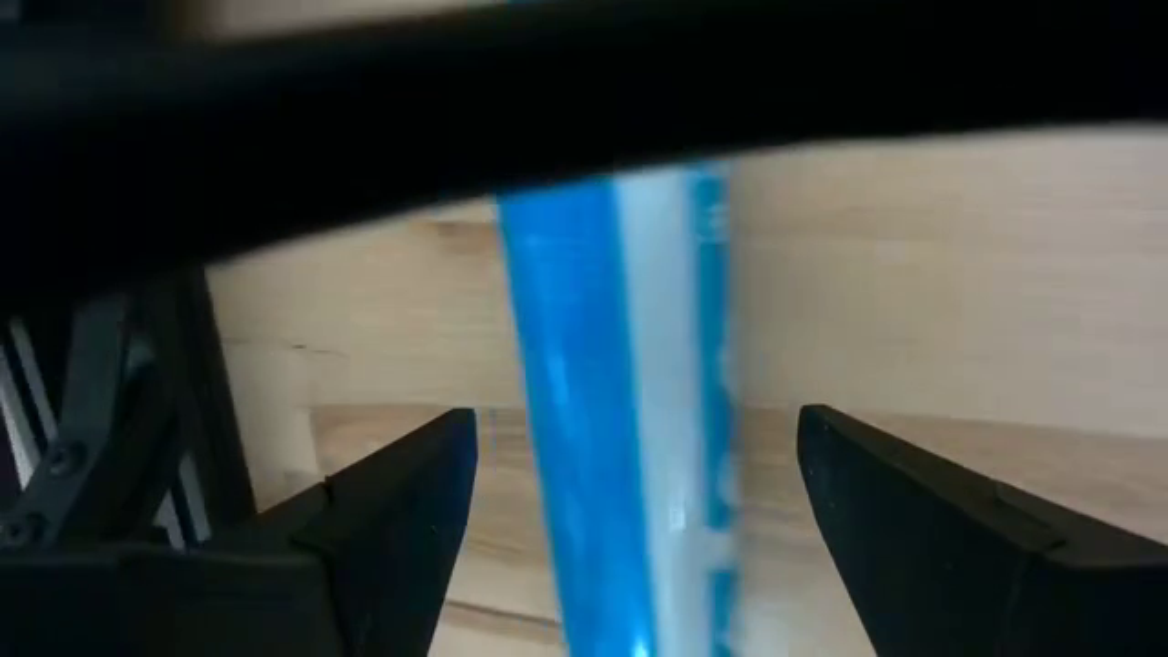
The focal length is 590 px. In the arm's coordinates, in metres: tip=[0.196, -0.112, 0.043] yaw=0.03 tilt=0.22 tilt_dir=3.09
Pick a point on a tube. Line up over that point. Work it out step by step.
Tube: pixel (612, 367)
Spot straight below the gripper: (654, 397)
Offset right in the image ≈ -0.009 m
Offset up in the image ≈ 0.005 m
Image right, in the arm's axes = (cos(yaw), sin(yaw)) = (cos(0.03), sin(0.03)) = (1.000, 0.030)
Image up, in the arm's axes = (-sin(yaw), cos(yaw)) = (-0.030, 1.000)
Move = offset right · image right + offset up · image up = -0.009 · (1.000, 0.030) + 0.005 · (-0.030, 1.000) = (-0.009, 0.005) m
Target = tip + move = (0.196, -0.112) + (-0.009, 0.005) = (0.187, -0.107) m
Distance to move = √((-0.009)² + 0.005²) = 0.010 m
Lined up before the move (within 0.02 m)? 0.010 < 0.02, so yes
